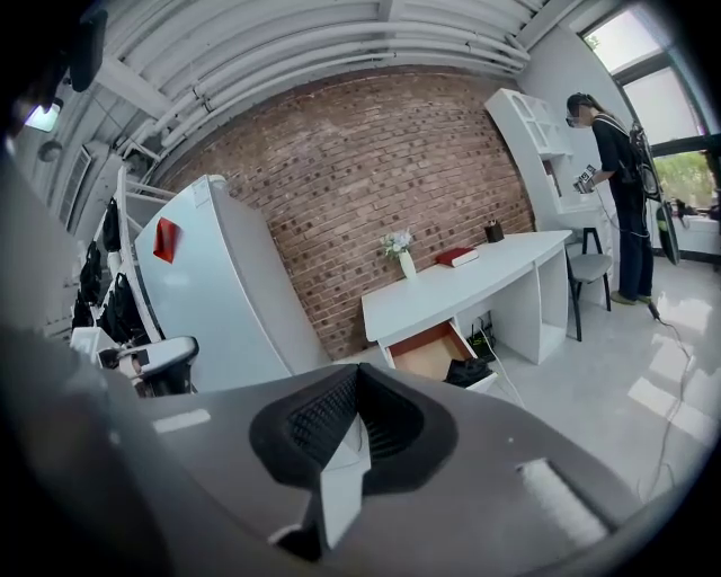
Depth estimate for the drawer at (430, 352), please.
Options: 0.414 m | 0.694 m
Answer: 0.694 m
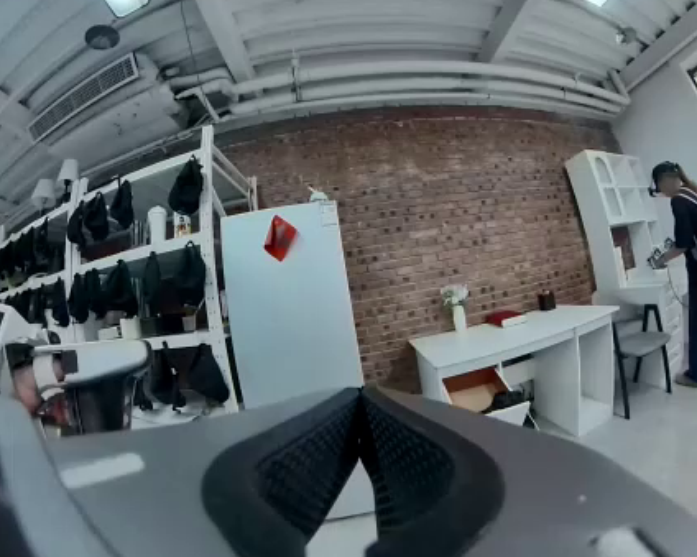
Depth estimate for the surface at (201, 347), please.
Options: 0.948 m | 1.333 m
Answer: 0.948 m
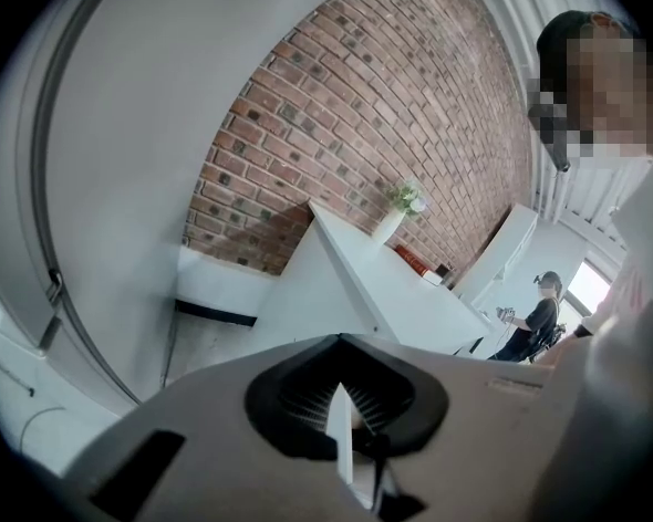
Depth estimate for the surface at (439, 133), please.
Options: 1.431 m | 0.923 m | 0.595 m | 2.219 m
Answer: 0.595 m
